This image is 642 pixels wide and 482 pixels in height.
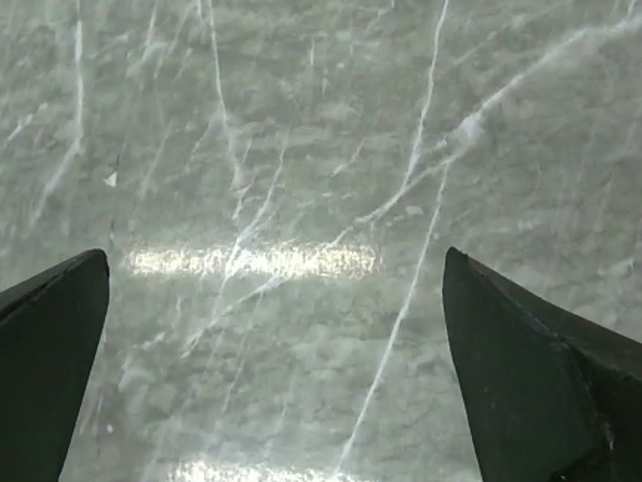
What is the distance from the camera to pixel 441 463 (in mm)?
312

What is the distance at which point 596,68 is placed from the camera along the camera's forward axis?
0.309 metres

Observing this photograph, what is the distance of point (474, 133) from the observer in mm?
323

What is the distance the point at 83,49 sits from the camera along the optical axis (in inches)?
15.90

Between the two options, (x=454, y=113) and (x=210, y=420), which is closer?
(x=454, y=113)

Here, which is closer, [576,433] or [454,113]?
[576,433]

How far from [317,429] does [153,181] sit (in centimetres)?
18.5

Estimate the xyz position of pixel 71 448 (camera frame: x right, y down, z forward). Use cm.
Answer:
(-15.9, 13.2, 37.3)

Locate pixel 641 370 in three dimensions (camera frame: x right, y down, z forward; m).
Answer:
(0.042, 0.017, 0.079)

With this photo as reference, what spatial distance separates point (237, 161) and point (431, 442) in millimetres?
195

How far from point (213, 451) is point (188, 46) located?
25.7 centimetres

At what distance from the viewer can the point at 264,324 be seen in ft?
1.134

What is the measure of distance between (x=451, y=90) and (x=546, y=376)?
26.3cm

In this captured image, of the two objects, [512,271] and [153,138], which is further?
[153,138]

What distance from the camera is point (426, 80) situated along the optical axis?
1.092 feet

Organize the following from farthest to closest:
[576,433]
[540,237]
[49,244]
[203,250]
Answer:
[49,244] > [203,250] > [540,237] > [576,433]

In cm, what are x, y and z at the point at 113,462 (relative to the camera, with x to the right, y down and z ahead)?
(-12.9, 13.6, 36.4)

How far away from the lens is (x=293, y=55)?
358mm

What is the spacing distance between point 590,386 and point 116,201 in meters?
0.353

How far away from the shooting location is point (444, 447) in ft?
1.024

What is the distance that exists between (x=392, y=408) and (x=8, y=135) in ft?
1.090

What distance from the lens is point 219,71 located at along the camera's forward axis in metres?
0.371

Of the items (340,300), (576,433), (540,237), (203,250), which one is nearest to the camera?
(576,433)
